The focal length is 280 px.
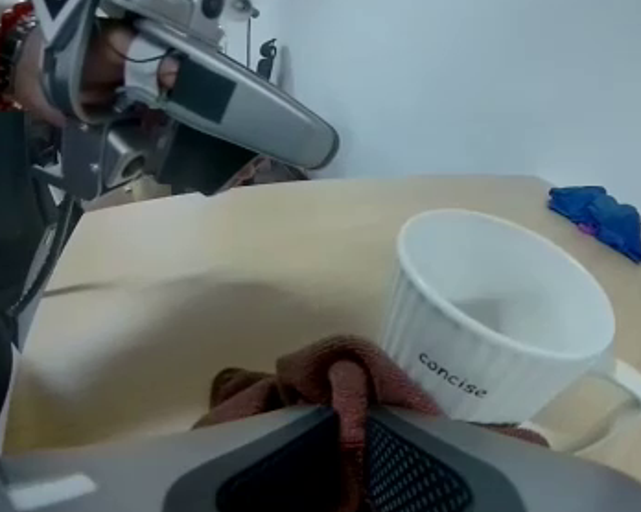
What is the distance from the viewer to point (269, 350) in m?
0.171

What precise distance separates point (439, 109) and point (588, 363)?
1.179m

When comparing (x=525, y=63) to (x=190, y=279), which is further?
(x=525, y=63)

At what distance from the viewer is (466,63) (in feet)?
2.656

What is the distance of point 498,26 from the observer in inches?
25.66

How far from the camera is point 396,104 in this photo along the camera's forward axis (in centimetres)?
120.9

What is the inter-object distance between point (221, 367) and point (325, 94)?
2095 millimetres

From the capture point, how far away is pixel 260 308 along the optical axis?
201 mm

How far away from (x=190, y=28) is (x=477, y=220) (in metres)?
0.190

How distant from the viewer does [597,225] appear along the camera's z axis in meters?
0.358

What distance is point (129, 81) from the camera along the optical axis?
4.30 inches

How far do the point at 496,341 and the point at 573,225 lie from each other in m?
0.538

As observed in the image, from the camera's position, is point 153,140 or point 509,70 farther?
point 509,70

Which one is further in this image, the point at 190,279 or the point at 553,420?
the point at 190,279

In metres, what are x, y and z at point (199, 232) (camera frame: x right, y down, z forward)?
(-0.125, -0.024, 0.281)

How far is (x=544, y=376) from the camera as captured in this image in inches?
2.46

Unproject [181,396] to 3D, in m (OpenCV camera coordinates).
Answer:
(-0.080, 0.078, 0.140)

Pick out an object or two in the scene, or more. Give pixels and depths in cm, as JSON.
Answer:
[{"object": "white mug", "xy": [505, 301], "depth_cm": 12.8}, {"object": "bunched brown cloth", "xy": [312, 380], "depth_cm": 10.6}, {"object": "table", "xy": [183, 262], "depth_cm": 24.1}]
